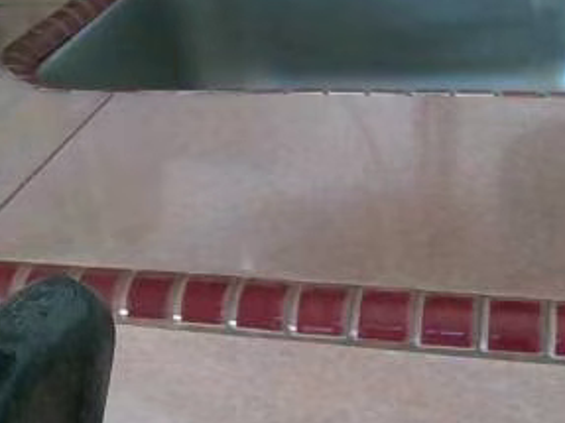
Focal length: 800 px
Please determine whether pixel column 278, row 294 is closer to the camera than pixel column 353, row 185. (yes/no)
yes
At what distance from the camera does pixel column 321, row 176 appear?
approx. 0.31 m
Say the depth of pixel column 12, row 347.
approx. 0.07 m
